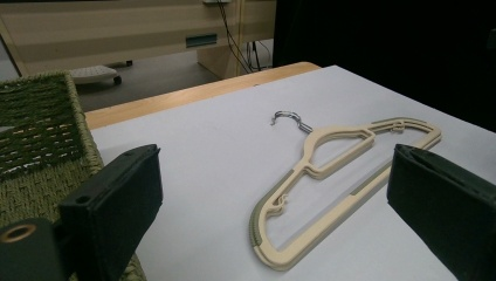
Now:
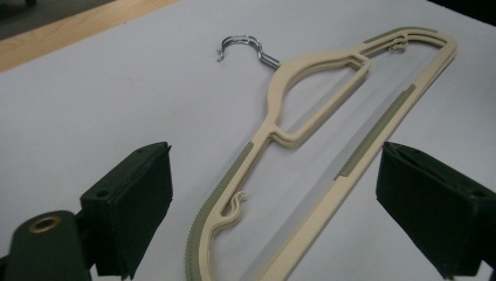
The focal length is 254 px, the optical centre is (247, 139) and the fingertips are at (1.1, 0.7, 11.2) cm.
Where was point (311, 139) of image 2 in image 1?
[332, 176]
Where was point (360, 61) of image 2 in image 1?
[368, 134]
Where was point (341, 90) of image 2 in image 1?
[354, 148]
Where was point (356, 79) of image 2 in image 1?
[365, 142]
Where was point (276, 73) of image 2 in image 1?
[310, 134]
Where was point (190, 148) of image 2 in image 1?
[249, 171]
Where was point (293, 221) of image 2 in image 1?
[318, 218]
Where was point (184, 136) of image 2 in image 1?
[247, 163]
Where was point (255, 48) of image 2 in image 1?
[296, 120]
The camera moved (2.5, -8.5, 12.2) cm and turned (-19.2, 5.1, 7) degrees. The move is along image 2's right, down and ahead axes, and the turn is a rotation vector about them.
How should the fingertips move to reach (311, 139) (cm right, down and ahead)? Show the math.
In image 1: (332, 176)
Lens distortion: small
Corrected for the turn = (332, 176) rotated by (19.2, -5.1, -7) degrees = (307, 81)
Disparity in y = 81 - 139 = -58 px
Pixels from centre = 81 - 139 = -58 px
Depth = (focal length * move down - pixels from centre * move ahead) / disparity = (254 * (-8.5) - (-58) * 12.2) / (-58) = (-2159 - (-707.6)) / (-58) = -1451.4 / (-58) = 25.0 cm
Right of the camera = (x - centre x) * depth / focal length = (311 - 247) * 25.0 / 254 = 6.3 cm
Down from the camera = (y - centre y) * depth / focal length = (139 - 139) * 25.0 / 254 = 0.0 cm
From the fingertips = (right, down, depth) - fingertips = (6.3, 0.0, 25.0) - (1.1, 0.7, 11.2) = (5.2, -0.7, 13.8) cm
Between the fingers? no
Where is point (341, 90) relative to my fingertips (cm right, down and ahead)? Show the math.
In image 1: (354, 148)
Lens distortion: small
Corrected for the turn = (354, 148) rotated by (19.2, -5.1, -7) degrees = (328, 49)
Disparity in y = 49 - 90 = -41 px
Pixels from centre = 49 - 139 = -90 px
Depth = (focal length * move down - pixels from centre * move ahead) / disparity = (254 * (-8.5) - (-90) * 12.2) / (-41) = (-2159 - (-1098)) / (-41) = -1061 / (-41) = 25.9 cm
Right of the camera = (x - centre x) * depth / focal length = (341 - 247) * 25.9 / 254 = 9.6 cm
Down from the camera = (y - centre y) * depth / focal length = (90 - 139) * 25.9 / 254 = -5.0 cm
From the fingertips = (right, down, depth) - fingertips = (9.6, -5.0, 25.9) - (1.1, 0.7, 11.2) = (8.5, -5.7, 14.7) cm
Between the fingers? no
